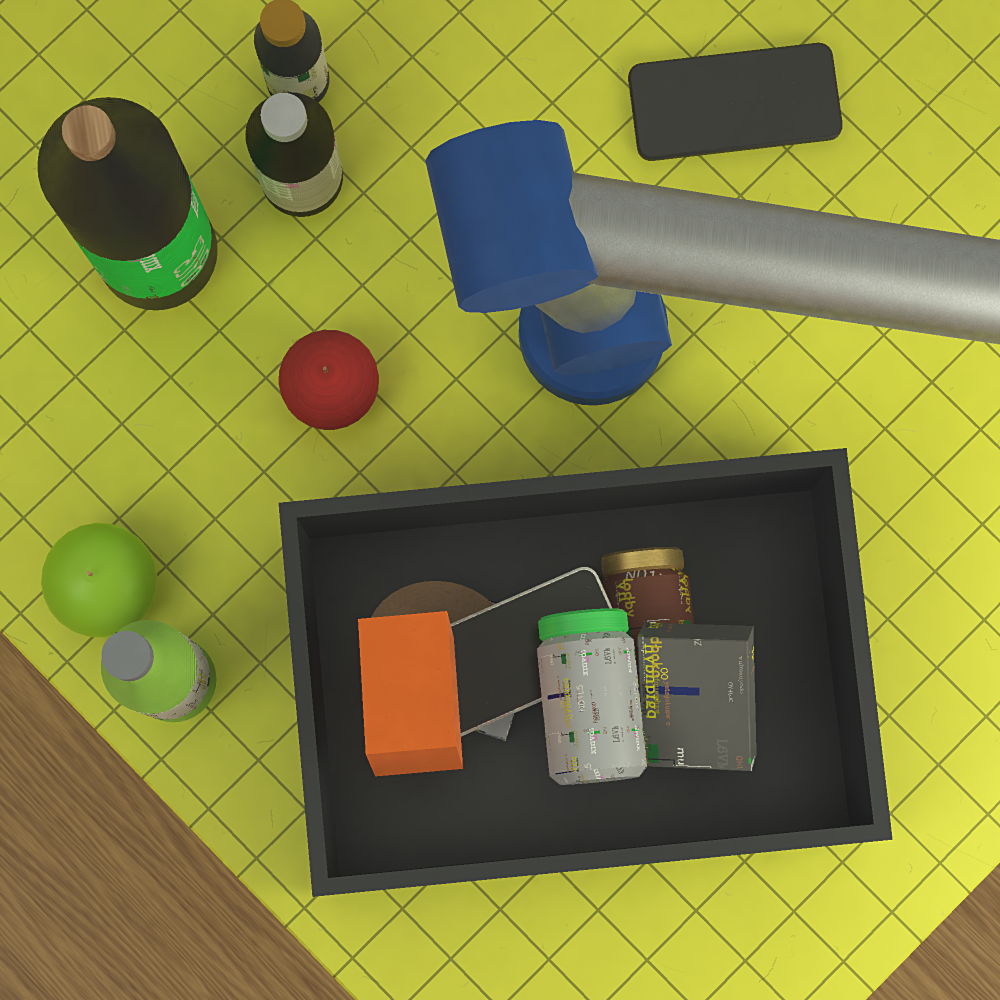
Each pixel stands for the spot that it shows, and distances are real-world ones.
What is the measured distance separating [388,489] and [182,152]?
290 mm

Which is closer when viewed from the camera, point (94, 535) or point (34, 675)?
point (94, 535)

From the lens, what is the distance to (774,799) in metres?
1.77

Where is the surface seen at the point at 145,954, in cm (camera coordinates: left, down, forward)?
(34.9, 44.8, 249.1)

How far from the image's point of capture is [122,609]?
172.8 centimetres

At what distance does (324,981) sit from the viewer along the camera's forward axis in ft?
8.16

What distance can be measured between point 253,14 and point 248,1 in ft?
0.04

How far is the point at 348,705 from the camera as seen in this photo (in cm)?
177.7

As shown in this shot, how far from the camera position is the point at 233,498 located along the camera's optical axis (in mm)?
1801

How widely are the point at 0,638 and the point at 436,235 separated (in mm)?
903

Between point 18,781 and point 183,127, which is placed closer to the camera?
point 183,127

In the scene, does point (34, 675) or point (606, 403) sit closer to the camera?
point (606, 403)

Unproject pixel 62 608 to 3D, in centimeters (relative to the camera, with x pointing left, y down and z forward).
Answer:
(29.9, 7.4, 172.8)

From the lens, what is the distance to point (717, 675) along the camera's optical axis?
166.3 cm

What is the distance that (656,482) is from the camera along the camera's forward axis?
5.514 ft

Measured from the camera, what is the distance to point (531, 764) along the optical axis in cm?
177.2

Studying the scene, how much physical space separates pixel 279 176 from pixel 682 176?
0.30 m
